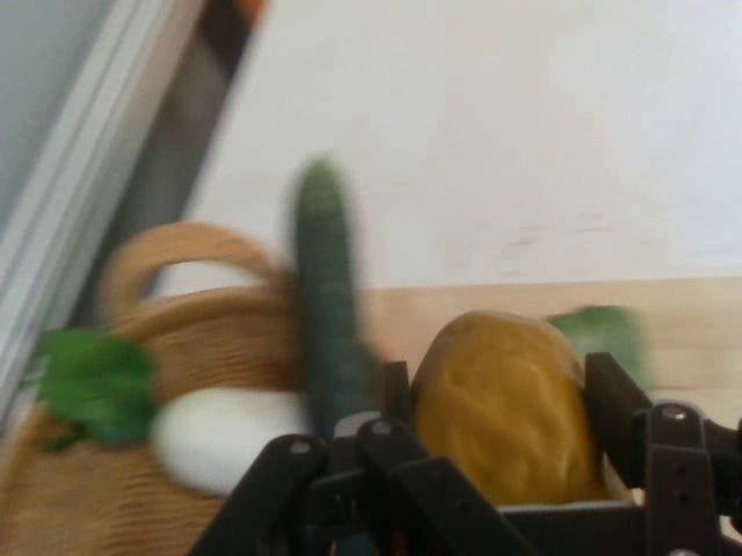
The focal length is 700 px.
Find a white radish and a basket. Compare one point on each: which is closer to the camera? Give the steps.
White radish: at (220, 434), depth: about 38.8 cm
Basket: at (174, 313), depth: about 43.9 cm
Depths: 38.8 < 43.9
Answer: white radish
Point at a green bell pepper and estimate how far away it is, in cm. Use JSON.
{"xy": [596, 330], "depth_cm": 38.6}
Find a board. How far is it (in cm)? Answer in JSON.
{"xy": [684, 326], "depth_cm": 45.7}
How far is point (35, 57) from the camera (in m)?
0.644
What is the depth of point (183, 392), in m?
0.454
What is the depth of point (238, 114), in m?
0.630
